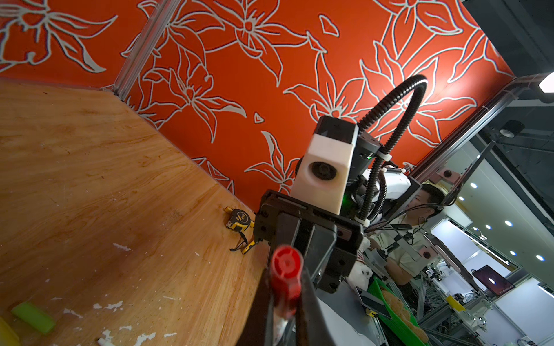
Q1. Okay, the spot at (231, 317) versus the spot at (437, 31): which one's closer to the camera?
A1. spot at (231, 317)

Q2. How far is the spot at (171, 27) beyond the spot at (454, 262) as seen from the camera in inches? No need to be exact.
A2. 4

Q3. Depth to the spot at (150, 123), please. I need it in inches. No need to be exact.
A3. 30

